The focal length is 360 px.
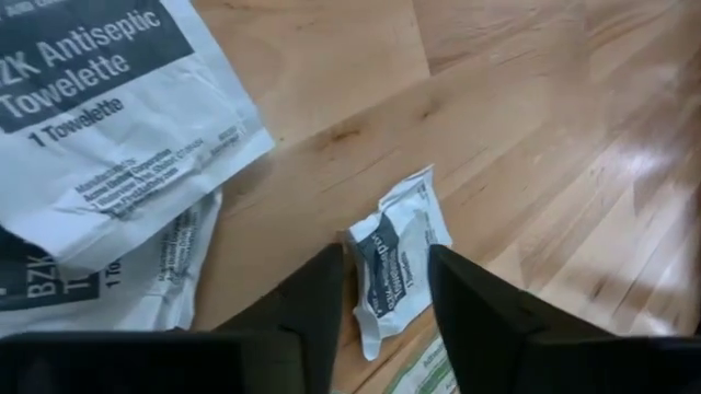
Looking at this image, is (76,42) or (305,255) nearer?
(76,42)

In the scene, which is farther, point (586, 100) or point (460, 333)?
point (586, 100)

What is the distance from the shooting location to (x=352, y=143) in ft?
0.353

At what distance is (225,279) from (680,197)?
41.9 cm

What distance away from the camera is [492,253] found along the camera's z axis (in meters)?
0.162

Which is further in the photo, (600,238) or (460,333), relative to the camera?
(600,238)

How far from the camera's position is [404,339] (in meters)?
0.136

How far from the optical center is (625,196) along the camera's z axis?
249 millimetres

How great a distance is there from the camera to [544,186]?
18.0 cm

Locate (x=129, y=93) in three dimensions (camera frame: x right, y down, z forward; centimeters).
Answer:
(-4.3, -2.1, 6.8)

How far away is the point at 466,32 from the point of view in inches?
5.05

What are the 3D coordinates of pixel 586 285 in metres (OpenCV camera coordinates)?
(0.155, 0.056, 0.234)

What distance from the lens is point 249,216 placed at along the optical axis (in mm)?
92

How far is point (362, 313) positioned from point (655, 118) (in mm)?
280

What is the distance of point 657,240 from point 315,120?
356 mm

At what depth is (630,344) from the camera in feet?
0.121

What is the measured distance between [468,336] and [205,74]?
0.080m
